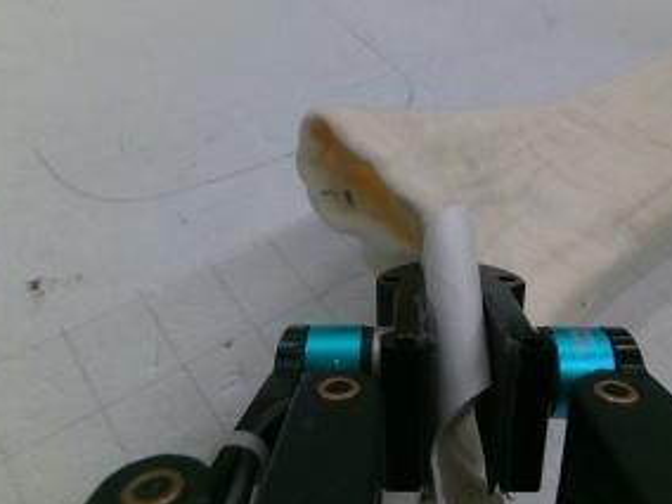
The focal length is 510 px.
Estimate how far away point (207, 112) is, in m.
0.188
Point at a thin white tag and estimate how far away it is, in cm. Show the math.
Position in the image: (455, 311)
Endpoints: (446, 209), (463, 407)
Span in pixels = √((463 - 446)² + (407 - 209)²) = 199 px
Real span ≈ 3.6 cm
Depth = focal length × real span / span in pixels = 510 × 3.6 / 199 = 9.2 cm
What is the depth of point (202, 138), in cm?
17.8
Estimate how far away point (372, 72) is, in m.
0.228
